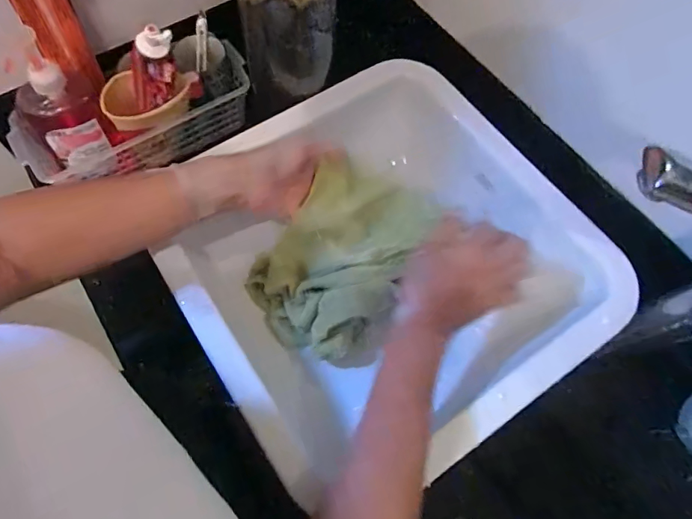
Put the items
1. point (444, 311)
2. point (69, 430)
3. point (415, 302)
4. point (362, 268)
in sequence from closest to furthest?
1. point (69, 430)
2. point (415, 302)
3. point (444, 311)
4. point (362, 268)

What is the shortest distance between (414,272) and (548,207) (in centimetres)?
20.1

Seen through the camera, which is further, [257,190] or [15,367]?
[257,190]

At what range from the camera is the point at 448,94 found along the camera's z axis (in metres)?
0.538

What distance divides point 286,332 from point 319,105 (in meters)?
0.265

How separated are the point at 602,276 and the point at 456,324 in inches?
6.40

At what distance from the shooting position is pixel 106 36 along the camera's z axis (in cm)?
55.5

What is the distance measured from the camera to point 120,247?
387 millimetres

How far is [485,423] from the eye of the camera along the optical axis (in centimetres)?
39.7

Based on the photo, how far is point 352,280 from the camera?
49.2 centimetres

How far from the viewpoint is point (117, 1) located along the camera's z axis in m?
0.528

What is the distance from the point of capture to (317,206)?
1.614ft

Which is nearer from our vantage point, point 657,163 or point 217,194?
point 657,163

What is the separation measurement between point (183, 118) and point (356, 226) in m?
0.275

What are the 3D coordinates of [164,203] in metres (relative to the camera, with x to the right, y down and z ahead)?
(-0.162, -0.049, 0.390)

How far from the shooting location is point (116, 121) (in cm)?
51.9

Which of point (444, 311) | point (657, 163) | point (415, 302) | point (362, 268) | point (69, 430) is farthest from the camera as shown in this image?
point (362, 268)

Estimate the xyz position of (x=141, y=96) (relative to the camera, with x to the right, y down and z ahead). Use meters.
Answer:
(-0.249, -0.199, 0.533)

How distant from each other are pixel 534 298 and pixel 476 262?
0.164 metres

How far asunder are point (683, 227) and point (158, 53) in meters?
0.592

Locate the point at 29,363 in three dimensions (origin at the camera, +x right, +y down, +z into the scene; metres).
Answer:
(-0.161, 0.053, 0.219)

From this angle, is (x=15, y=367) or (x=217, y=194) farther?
(x=217, y=194)

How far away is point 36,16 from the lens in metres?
0.461
